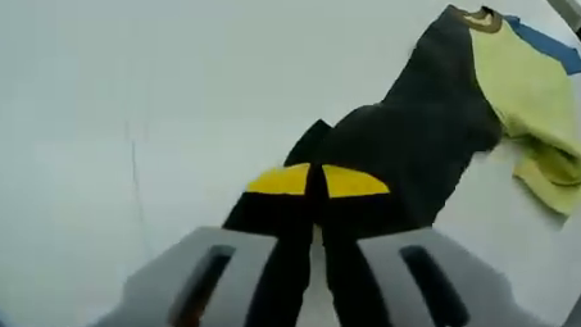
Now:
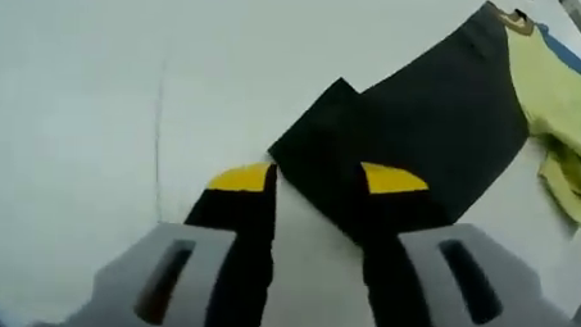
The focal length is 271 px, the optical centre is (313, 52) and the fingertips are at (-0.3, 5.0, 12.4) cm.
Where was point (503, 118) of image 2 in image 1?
[470, 124]
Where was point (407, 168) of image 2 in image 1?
[368, 171]
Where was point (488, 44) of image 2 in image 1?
[451, 50]
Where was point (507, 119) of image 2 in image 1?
[475, 125]
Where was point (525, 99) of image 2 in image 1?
[495, 100]
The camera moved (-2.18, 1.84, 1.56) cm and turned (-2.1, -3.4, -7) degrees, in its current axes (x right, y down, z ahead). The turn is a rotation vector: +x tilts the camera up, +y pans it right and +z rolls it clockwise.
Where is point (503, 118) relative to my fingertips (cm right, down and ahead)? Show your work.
In image 1: (470, 124)
Lens distortion: too large to triangulate
Estimated depth ≈ 21.0 cm
Right of the camera ≈ 18.5 cm
Down from the camera ≈ 6.4 cm
Offset = (right, down, depth) - fingertips = (18.5, 6.4, 21.0) - (-0.3, 5.0, 12.4) = (18.8, 1.4, 8.6) cm
Would the fingertips close on that exact spot? no
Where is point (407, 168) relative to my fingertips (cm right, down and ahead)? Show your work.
In image 1: (368, 171)
Lens distortion: too large to triangulate
Estimated depth ≈ 15.8 cm
Right of the camera ≈ 6.1 cm
Down from the camera ≈ 7.6 cm
Offset = (right, down, depth) - fingertips = (6.1, 7.6, 15.8) - (-0.3, 5.0, 12.4) = (6.4, 2.6, 3.4) cm
Would the fingertips close on that exact spot? no
